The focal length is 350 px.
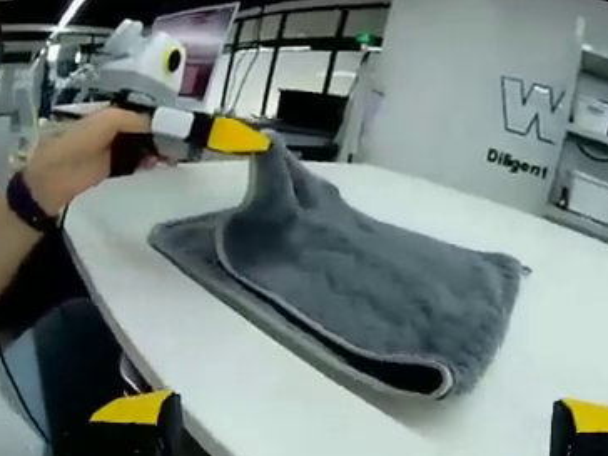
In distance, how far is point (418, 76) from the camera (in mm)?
2795

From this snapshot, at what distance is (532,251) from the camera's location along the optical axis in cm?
58.2

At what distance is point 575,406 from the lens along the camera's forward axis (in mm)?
76

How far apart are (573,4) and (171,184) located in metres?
3.23

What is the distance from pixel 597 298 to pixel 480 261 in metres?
0.22

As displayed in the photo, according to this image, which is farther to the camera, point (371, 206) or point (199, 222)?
point (371, 206)

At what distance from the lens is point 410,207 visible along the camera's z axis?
29.26 inches

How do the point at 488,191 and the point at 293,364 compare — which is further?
the point at 488,191

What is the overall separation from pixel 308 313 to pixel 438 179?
9.526 ft

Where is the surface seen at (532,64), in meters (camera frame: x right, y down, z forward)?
(1.779, -1.368, 2.203)

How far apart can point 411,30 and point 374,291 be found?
3.19m

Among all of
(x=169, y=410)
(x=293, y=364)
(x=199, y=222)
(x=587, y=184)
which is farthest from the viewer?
(x=587, y=184)

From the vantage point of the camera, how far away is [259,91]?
492.5cm

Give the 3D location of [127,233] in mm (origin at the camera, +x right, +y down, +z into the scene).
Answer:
(-207, 4, 378)

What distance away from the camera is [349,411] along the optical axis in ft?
0.60

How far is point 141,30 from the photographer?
0.27m

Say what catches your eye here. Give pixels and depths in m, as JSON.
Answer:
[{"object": "round white table", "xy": [607, 343], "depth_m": 0.265}, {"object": "dark grey folded towel", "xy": [356, 284], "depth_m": 0.310}]

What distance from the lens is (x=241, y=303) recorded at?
0.889 ft
